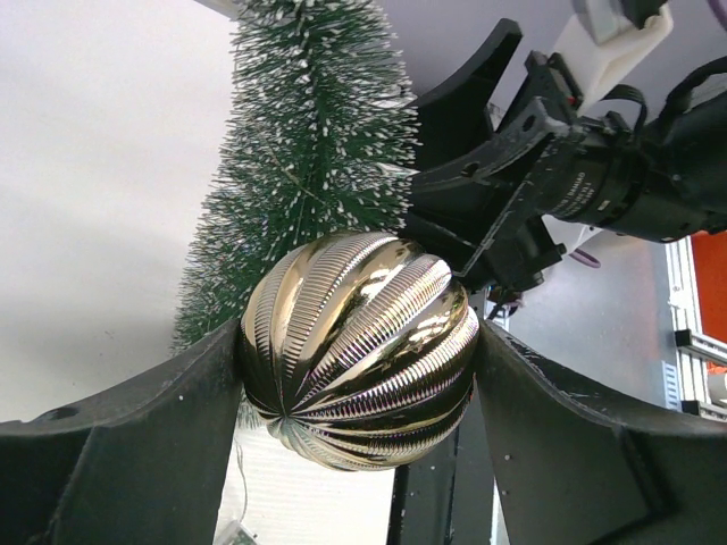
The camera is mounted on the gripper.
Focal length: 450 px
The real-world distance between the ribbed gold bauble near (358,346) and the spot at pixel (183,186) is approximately 42.3cm.
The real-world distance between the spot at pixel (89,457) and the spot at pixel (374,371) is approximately 6.8cm.
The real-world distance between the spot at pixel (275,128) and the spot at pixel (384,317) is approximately 10.6cm.
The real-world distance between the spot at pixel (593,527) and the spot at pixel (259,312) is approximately 9.4cm.
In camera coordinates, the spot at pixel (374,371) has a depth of 11.6cm.
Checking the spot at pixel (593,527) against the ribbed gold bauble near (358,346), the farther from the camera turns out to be the ribbed gold bauble near (358,346).
